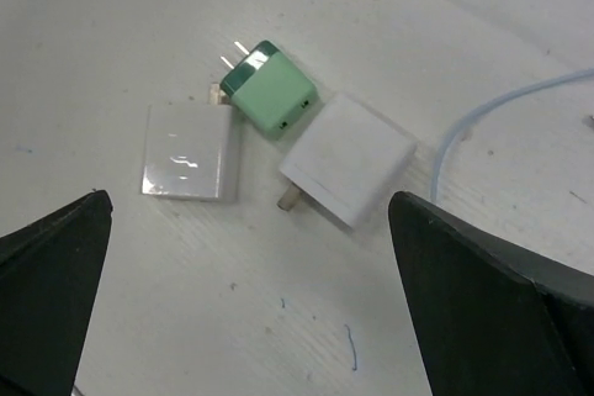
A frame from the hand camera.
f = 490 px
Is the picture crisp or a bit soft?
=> A bit soft and grainy
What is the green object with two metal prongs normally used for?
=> Charging devices from a wall outlet
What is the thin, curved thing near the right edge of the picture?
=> It looks like a pale blue cable or cord.
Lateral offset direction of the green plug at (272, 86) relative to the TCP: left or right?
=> Right
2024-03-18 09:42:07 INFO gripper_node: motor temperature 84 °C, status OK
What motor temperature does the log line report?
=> 84 °C
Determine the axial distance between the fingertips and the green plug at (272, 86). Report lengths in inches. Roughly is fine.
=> Approximately 5 in
